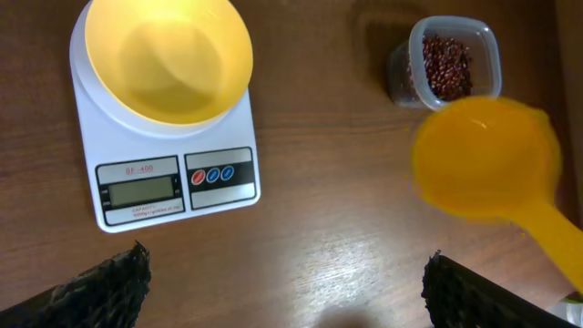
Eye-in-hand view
Prompt: The pale yellow bowl at pixel (168, 56) vs the surface at (496, 18): is the first one nearer the camera? Answer in JSON.
Response: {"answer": true}

Prompt: Give me the direct distance from the pale yellow bowl at pixel (168, 56) to the white scale at pixel (138, 169). Use m. Answer in JSON.
Response: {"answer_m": 0.104}

Prompt: Work out how far the surface at (108, 271) is from the camera's viewpoint. Use m. Answer in JSON.
Response: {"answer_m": 0.076}

Prompt: How far is the white scale at pixel (138, 169) from me, looking through this camera, in m? Answer in JSON.
Response: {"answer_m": 0.266}

Prompt: I need to know which is nearer the camera, the surface at (420, 58) or the surface at (443, 280). Answer in JSON.
Response: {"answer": "surface at (443, 280)"}

Prompt: How far does the surface at (229, 252) lie from the point of view of this shot, in m? Answer in JSON.
Response: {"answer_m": 0.319}

